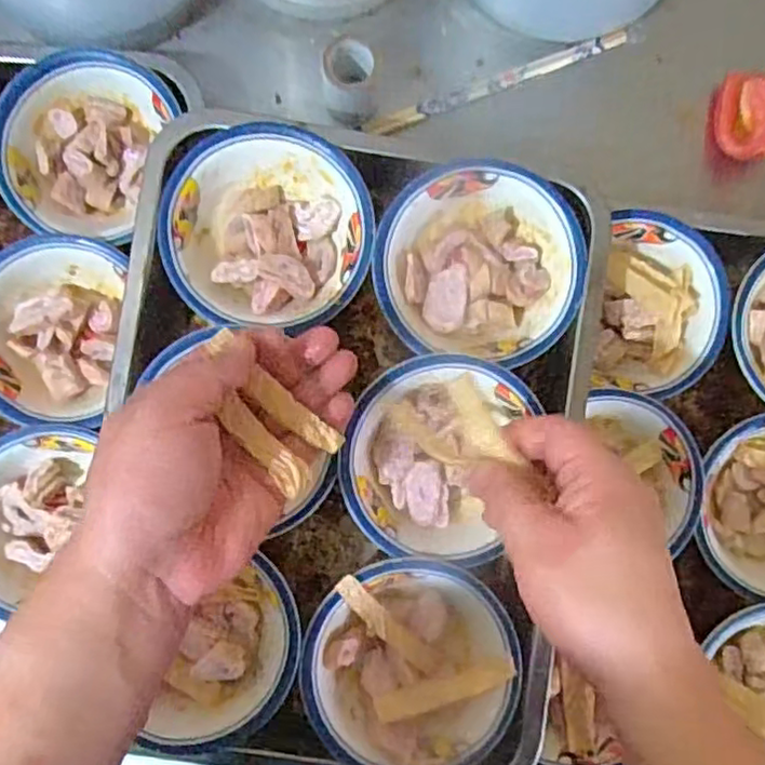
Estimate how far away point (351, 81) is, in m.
0.479
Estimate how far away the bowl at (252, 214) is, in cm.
45.5
